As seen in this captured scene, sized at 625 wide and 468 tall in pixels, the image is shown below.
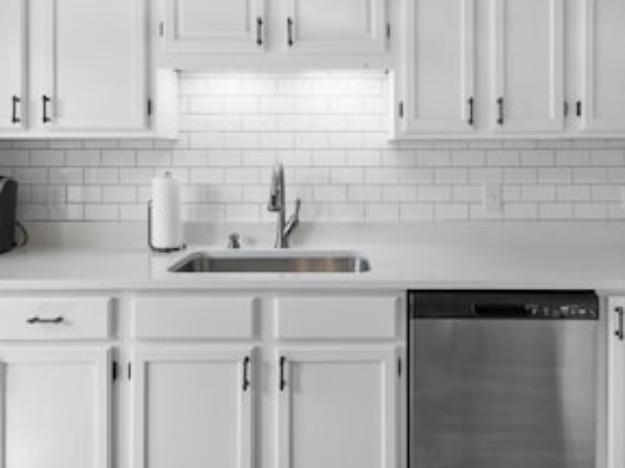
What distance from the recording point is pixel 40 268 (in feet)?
8.57

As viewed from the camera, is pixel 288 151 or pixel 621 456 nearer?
pixel 621 456

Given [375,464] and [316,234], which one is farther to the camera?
[316,234]

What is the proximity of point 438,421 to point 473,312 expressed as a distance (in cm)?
39

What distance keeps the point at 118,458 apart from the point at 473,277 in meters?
1.35

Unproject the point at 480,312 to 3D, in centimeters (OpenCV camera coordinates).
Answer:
(57, 26, 238)

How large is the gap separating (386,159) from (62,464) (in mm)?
1705

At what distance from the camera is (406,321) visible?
2412 millimetres

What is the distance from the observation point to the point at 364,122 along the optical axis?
3.03m

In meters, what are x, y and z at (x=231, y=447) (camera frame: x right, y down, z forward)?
(-0.27, 0.71, 2.47)

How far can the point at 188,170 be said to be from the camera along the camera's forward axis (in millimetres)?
3094

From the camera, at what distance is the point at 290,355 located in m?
2.42

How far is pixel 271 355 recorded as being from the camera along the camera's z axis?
243cm

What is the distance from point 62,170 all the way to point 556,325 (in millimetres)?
2149

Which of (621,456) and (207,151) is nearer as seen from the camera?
(621,456)

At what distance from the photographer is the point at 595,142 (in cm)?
300

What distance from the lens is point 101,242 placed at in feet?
10.3

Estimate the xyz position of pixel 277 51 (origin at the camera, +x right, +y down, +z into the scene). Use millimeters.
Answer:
(-136, -722, 2682)

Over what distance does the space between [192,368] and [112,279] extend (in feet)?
1.33

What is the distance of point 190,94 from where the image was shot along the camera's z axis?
119 inches

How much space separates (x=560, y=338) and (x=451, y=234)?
2.65 ft
